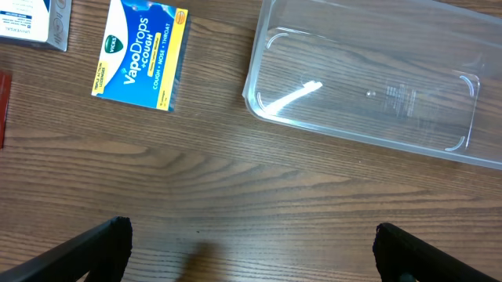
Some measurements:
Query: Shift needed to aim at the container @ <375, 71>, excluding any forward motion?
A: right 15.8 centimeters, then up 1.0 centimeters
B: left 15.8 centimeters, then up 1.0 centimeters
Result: A
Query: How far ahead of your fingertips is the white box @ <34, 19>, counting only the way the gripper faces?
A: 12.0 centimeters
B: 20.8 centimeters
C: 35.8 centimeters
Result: B
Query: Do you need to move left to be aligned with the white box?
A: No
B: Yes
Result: B
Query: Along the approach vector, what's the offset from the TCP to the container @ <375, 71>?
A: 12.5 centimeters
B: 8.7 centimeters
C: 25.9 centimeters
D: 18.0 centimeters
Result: C
